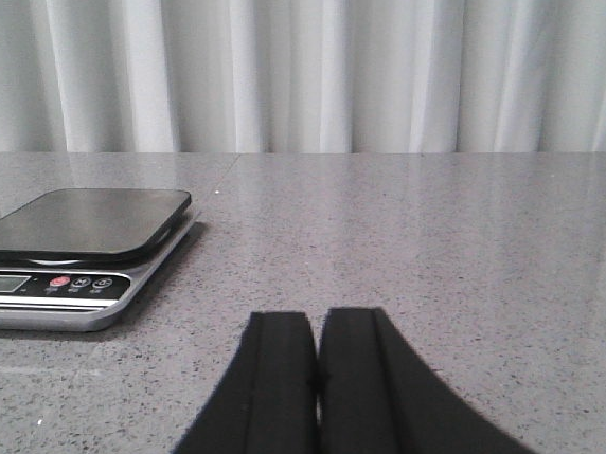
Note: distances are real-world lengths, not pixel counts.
The distance from pixel (79,296) to pixel (590,80) is 28.5 inches.
The actual distance between pixel (49,37) and pixel (588,216) is close to 29.1 inches.
When pixel (590,80) and pixel (460,442) are compared by distance to the camera, the closer is pixel (460,442).
Measured from the camera, pixel (588,216) is 20.2 inches away.
Along the camera's viewing axis, pixel (355,246) is 17.8 inches out.
